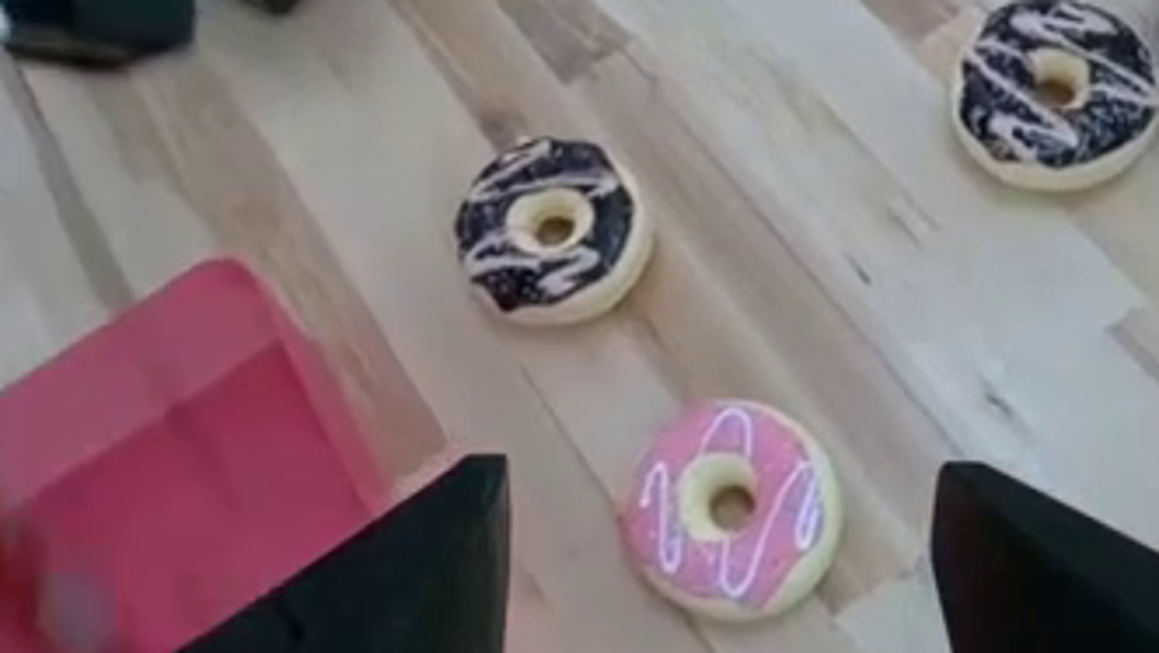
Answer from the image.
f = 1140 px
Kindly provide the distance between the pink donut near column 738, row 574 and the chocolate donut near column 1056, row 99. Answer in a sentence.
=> In the real scene, the pink donut near column 738, row 574 and the chocolate donut near column 1056, row 99 are separated by 23 cm, point to point.
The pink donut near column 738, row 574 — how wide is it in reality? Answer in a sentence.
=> Edge to edge, the pink donut near column 738, row 574 spans 8 cm.
